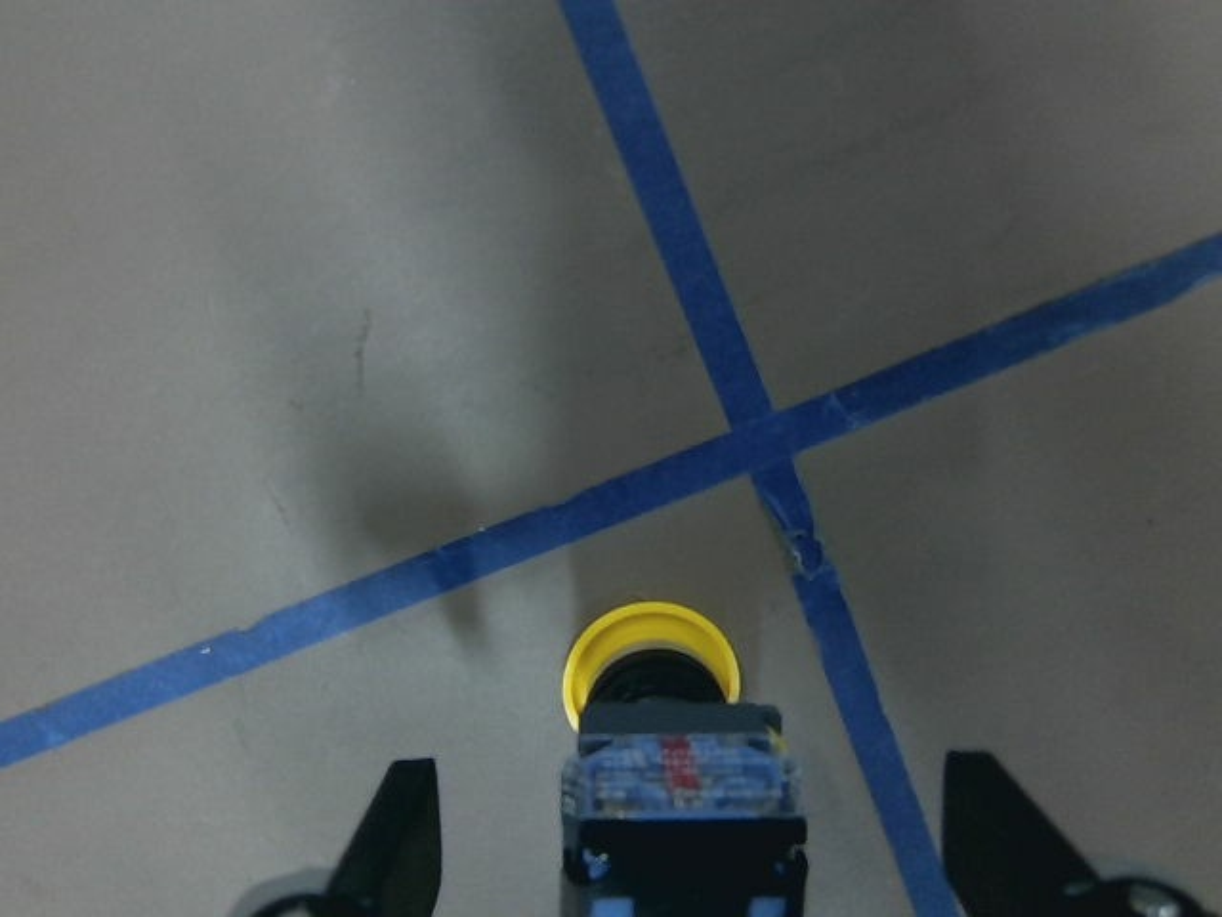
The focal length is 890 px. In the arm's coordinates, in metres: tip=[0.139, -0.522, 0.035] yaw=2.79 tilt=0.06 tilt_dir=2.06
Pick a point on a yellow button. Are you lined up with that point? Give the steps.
Yellow button: pixel (653, 625)
Where the gripper would land: (685, 779)
Gap right in the picture ≈ -0.002 m
Gap up in the picture ≈ 0.016 m
Picture right, in the arm's axes = (cos(yaw), sin(yaw)) = (cos(2.79), sin(2.79)) = (-0.939, 0.344)
Picture up, in the arm's axes = (-sin(yaw), cos(yaw)) = (-0.344, -0.939)
Move = gap right × picture right + gap up × picture up = -0.002 × (-0.939, 0.344) + 0.016 × (-0.344, -0.939) = (-0.004, -0.016) m
Target = tip + move = (0.139, -0.522) + (-0.004, -0.016) = (0.135, -0.538) m
Distance to move = √((-0.004)² + (-0.016)²) = 0.016 m
Lined up (within 0.02 m)? 0.016 < 0.02, so yes
